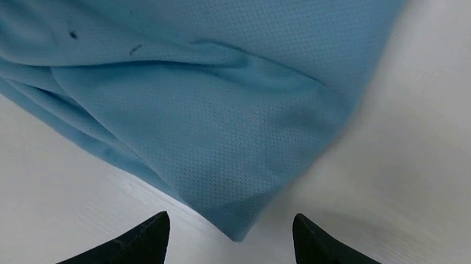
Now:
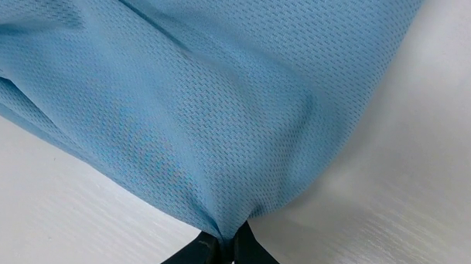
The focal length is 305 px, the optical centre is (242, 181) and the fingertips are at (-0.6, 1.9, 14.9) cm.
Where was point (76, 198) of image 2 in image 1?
[113, 198]
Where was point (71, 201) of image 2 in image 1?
[109, 202]
